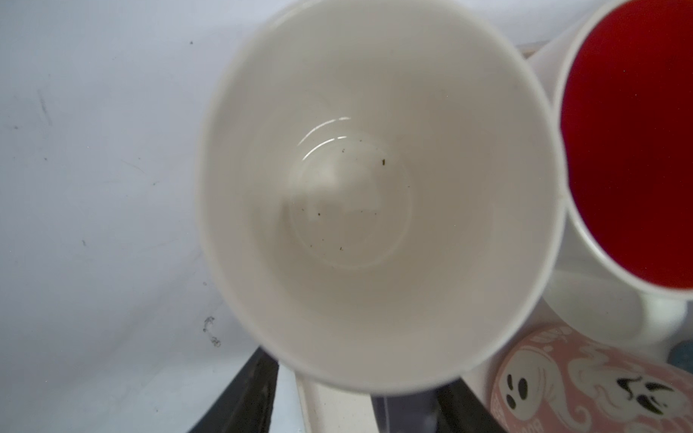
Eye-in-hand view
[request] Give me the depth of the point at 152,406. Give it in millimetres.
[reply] roughly 136 millimetres
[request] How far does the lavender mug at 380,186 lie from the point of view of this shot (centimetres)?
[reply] roughly 14.1 centimetres
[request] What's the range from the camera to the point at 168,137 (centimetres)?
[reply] roughly 13.7 centimetres
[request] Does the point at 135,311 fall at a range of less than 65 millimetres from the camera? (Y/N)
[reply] N
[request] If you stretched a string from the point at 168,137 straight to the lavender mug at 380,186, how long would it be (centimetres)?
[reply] roughly 11.8 centimetres
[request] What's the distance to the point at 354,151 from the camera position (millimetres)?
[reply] roughly 139 millimetres
